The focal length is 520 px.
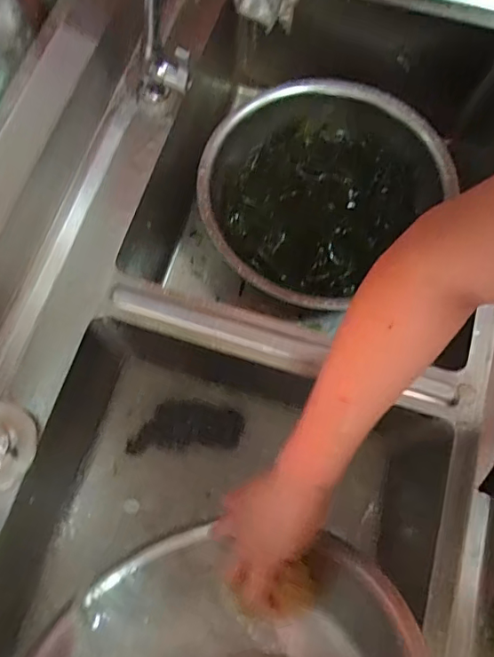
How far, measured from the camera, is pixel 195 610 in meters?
0.570

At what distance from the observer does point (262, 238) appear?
2.780ft

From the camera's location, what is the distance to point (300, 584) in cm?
51.3

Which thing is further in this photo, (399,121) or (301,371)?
(399,121)

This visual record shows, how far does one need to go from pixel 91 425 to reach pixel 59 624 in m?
0.288

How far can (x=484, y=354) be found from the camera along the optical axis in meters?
0.584

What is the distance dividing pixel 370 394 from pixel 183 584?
1.063ft

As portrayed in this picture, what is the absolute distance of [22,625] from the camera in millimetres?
710

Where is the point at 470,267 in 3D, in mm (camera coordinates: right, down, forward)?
(138, -38, 328)

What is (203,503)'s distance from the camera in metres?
0.773

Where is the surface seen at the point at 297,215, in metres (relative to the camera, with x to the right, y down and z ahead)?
(0.081, -0.184, 0.840)

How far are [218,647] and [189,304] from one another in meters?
0.357

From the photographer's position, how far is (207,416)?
76.0cm

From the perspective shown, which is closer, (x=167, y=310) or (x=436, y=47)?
(x=167, y=310)

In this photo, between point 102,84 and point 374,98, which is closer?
point 102,84

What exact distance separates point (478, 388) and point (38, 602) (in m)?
0.636

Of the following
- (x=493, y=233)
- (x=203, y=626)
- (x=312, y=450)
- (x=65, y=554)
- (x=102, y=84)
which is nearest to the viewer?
(x=493, y=233)

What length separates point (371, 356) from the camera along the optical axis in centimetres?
40.4

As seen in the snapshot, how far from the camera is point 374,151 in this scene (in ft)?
2.840

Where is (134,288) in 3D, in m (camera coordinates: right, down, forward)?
(-0.128, -0.046, 0.585)

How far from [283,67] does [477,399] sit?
65.1 cm

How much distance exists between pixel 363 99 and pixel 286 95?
0.420 feet

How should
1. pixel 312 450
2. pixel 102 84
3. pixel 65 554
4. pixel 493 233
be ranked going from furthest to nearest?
pixel 65 554
pixel 102 84
pixel 312 450
pixel 493 233
